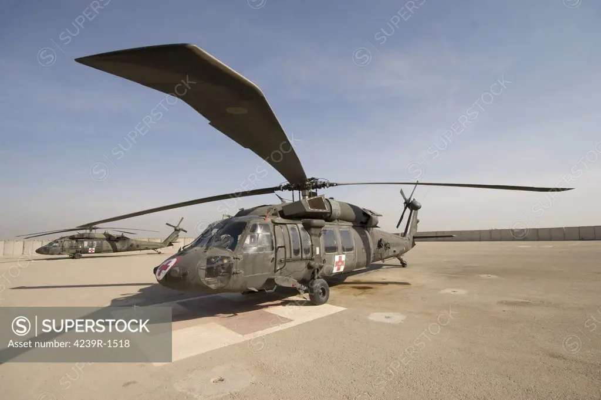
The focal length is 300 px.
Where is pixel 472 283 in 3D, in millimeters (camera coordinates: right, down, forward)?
(6089, 2966, 10750)

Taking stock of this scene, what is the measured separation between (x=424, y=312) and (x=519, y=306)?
2470 mm

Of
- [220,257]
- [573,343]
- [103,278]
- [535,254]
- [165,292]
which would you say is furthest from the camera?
[535,254]

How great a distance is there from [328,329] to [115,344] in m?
3.79

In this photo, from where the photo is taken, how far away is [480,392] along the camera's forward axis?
3.46m

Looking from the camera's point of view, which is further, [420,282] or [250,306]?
[420,282]

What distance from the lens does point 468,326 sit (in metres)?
5.88

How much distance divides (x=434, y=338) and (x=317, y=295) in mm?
3270

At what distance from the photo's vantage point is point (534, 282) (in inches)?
413

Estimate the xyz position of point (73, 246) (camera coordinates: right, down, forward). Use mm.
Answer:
(-19482, 4007, 26031)

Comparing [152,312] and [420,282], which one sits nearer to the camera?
[152,312]

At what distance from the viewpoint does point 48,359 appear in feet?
15.3

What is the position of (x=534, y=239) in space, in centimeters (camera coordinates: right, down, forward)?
(3680, 614, 4769)

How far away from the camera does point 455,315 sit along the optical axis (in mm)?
6742

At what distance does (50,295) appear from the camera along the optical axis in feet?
31.9

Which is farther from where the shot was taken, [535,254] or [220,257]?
[535,254]

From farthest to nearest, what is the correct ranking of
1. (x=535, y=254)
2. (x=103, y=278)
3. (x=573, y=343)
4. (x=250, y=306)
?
(x=535, y=254) → (x=103, y=278) → (x=250, y=306) → (x=573, y=343)

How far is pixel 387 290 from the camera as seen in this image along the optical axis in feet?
32.8

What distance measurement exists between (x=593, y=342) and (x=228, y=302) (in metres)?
7.72

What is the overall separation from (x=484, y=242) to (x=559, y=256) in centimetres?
2752

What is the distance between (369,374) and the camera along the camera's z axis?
398cm

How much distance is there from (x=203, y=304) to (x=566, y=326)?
821 centimetres

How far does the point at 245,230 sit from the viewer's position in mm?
7441
